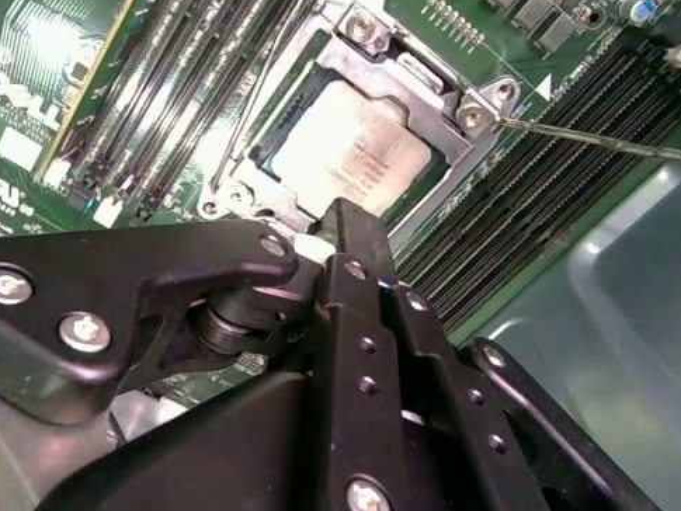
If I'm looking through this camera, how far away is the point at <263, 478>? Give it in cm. 6.8 centimetres.
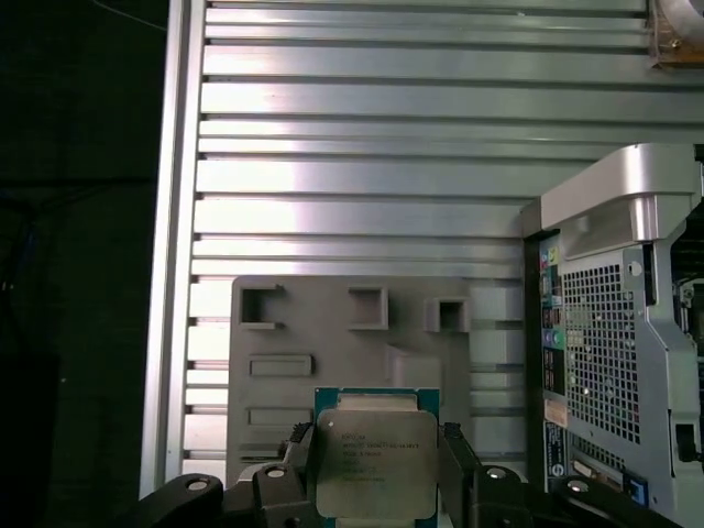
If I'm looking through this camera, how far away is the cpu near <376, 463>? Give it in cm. 15.2 centimetres.
